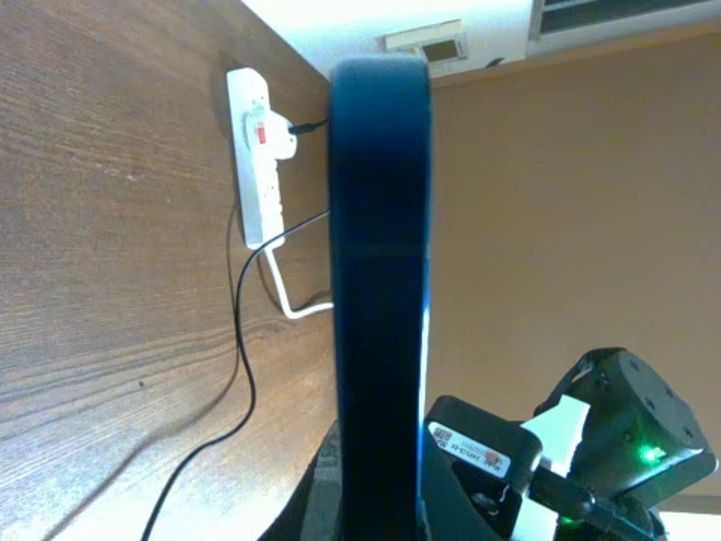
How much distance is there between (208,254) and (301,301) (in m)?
0.22

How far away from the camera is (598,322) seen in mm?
880

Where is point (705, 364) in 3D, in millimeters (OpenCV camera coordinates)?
(610, 166, 827)

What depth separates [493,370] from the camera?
0.94 metres

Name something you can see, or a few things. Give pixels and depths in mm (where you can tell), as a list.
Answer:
- phone (382,271): 56 mm
- socket (253,158): 561 mm
- cable (241,346)
- counter (53,226): 332 mm

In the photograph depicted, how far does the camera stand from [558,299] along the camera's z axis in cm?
90.1

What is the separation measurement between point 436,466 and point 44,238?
0.34 m

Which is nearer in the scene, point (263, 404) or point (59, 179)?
point (59, 179)

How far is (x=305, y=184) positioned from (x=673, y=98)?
26.28 inches

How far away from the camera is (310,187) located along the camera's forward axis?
2.539 ft

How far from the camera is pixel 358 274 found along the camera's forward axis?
2.20 inches

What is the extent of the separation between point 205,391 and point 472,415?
349 millimetres

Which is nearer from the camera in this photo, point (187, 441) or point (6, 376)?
point (6, 376)

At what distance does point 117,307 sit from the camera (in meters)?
0.38

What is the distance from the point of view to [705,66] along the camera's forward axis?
2.684ft

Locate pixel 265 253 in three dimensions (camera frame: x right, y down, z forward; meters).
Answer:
(-0.116, -0.021, 0.606)

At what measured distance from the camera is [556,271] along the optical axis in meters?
0.90

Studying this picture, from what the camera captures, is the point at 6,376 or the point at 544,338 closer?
the point at 6,376
